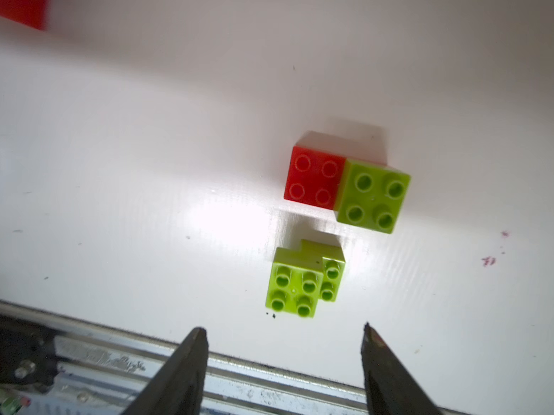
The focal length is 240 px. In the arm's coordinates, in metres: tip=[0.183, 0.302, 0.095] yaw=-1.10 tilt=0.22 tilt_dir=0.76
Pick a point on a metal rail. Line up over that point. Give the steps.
Metal rail: pixel (270, 387)
Where the gripper would land: (291, 277)
Gap right in the picture ≈ -0.018 m
Gap up in the picture ≈ -0.126 m
Picture right, in the arm's axes = (cos(yaw), sin(yaw)) = (cos(-1.10), sin(-1.10)) = (0.454, -0.891)
Picture up, in the arm's axes = (-sin(yaw), cos(yaw)) = (0.891, 0.454)
Move = gap right × picture right + gap up × picture up = -0.018 × (0.454, -0.891) + (-0.126) × (0.891, 0.454) = (-0.120, -0.041) m
Target = tip + move = (0.183, 0.302) + (-0.120, -0.041) = (0.063, 0.261) m
Distance to move = √((-0.120)² + (-0.041)²) = 0.127 m
Already lined up (within 0.02 m)? 0.127 ≥ 0.02, so no
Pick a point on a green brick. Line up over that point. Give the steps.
Green brick: pixel (373, 197)
Where the gripper would land: (291, 277)
Gap right in the picture ≈ 0.042 m
Gap up in the picture ≈ 0.048 m
Picture right, in the arm's axes = (cos(yaw), sin(yaw)) = (cos(-1.10), sin(-1.10)) = (0.454, -0.891)
Picture up, in the arm's axes = (-sin(yaw), cos(yaw)) = (0.891, 0.454)
Move = gap right × picture right + gap up × picture up = 0.042 × (0.454, -0.891) + 0.048 × (0.891, 0.454) = (0.062, -0.016) m
Target = tip + move = (0.183, 0.302) + (0.062, -0.016) = (0.245, 0.286) m
Distance to move = √(0.062² + (-0.016)²) = 0.064 m
Already lined up (within 0.02 m)? 0.064 ≥ 0.02, so no
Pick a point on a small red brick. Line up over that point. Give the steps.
Small red brick: pixel (313, 178)
Where the gripper would land: (291, 277)
Gap right in the picture ≈ 0.011 m
Gap up in the picture ≈ 0.055 m
Picture right, in the arm's axes = (cos(yaw), sin(yaw)) = (cos(-1.10), sin(-1.10)) = (0.454, -0.891)
Picture up, in the arm's axes = (-sin(yaw), cos(yaw)) = (0.891, 0.454)
Move = gap right × picture right + gap up × picture up = 0.011 × (0.454, -0.891) + 0.055 × (0.891, 0.454) = (0.054, 0.015) m
Target = tip + move = (0.183, 0.302) + (0.054, 0.015) = (0.237, 0.317) m
Distance to move = √(0.054² + 0.015²) = 0.056 m
Already lined up (within 0.02 m)? 0.056 ≥ 0.02, so no
